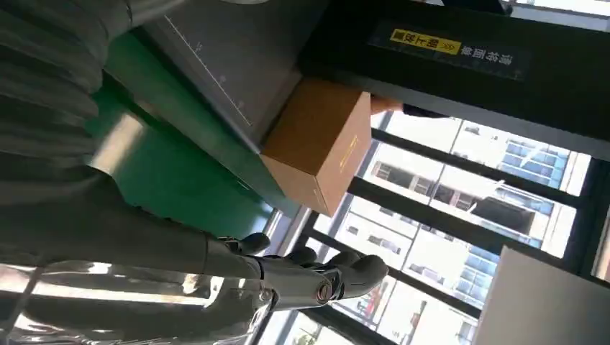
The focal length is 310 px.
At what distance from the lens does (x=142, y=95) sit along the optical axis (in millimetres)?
315

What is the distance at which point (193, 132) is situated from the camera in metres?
0.40

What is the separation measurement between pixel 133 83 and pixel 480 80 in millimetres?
404

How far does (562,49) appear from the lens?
0.38 m

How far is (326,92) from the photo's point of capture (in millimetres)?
519

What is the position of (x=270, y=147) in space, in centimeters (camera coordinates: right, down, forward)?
(-5.8, -4.5, 52.1)

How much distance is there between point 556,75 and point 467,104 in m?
0.10

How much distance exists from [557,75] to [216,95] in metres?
0.41

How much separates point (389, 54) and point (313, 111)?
147 millimetres

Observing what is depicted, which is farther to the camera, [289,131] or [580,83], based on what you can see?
[289,131]

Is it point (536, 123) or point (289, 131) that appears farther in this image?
point (289, 131)

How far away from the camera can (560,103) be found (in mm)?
361

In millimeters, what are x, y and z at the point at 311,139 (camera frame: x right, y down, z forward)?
(9, -58, 510)

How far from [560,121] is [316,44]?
0.34m

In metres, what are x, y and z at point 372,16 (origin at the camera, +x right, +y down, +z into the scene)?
(0.101, -0.241, 0.470)

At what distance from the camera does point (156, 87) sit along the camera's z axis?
1.061 ft

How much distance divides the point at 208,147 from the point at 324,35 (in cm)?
24.8

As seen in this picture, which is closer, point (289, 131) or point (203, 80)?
point (203, 80)

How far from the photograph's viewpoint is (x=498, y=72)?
1.289ft

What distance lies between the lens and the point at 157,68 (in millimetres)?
315

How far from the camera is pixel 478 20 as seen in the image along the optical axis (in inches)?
16.56
